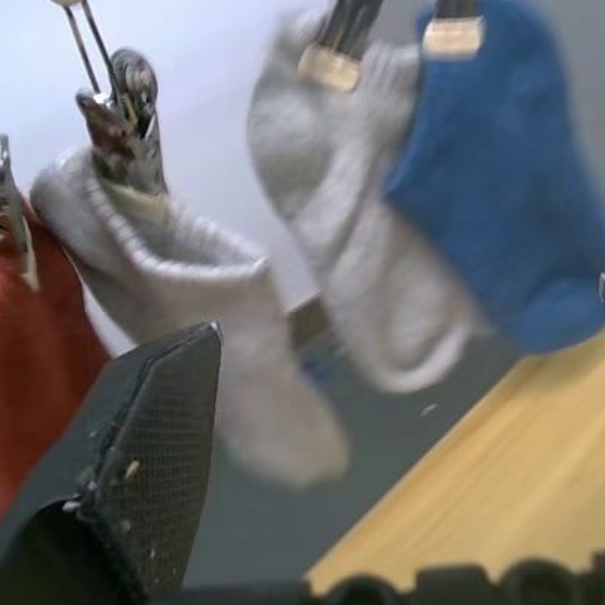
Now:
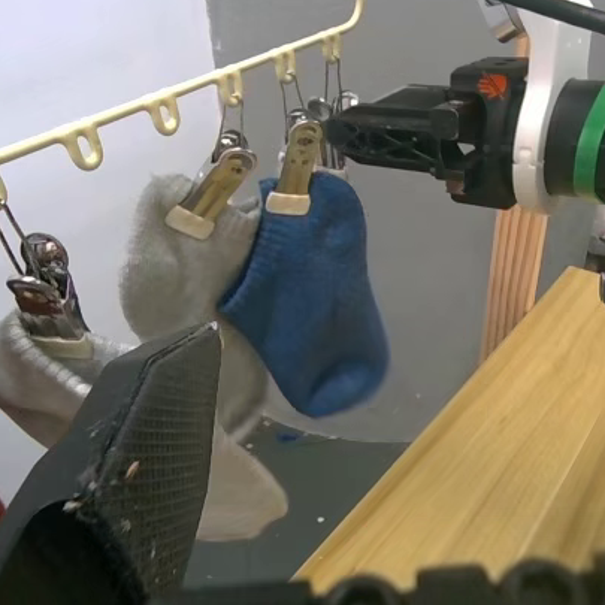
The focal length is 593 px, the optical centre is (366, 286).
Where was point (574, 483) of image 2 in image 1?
out of view
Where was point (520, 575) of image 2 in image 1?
on the gripper
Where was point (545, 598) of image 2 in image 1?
on the gripper
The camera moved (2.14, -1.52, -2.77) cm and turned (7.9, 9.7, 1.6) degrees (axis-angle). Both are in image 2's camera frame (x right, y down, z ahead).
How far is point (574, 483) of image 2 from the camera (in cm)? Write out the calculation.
In image 1: out of view, so can't triangulate
Estimated depth: about 38.0 cm
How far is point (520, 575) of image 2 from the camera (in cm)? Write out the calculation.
In image 1: it moves with the camera, so can't triangulate
Estimated depth: about 5.6 cm
